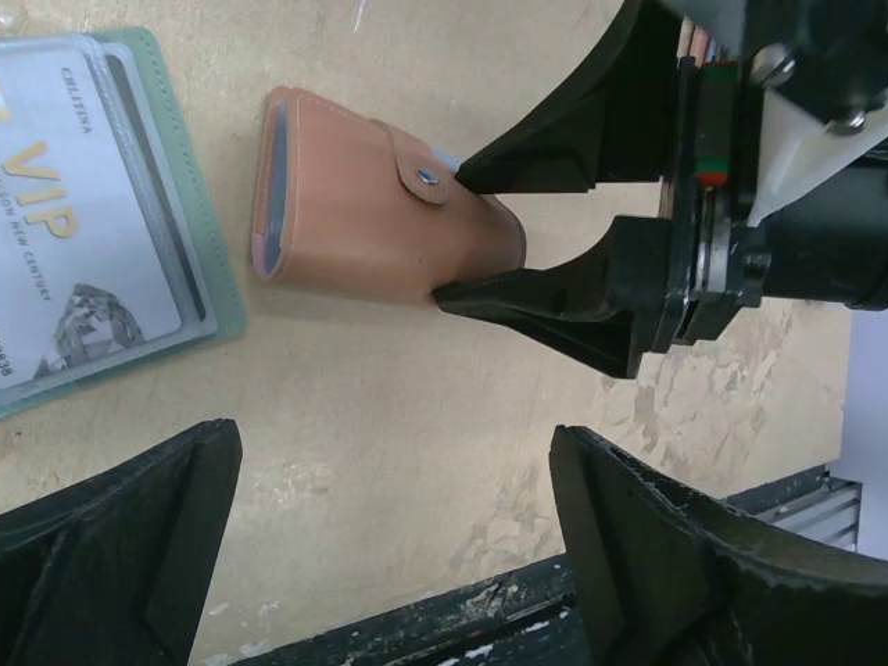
Before the grasp: does the card holder at (373, 229) fit within a 3 centimetres grip aperture? (yes/no) no
Can you tell how far the card holder at (373, 229) is from the camera? 20.6 centimetres
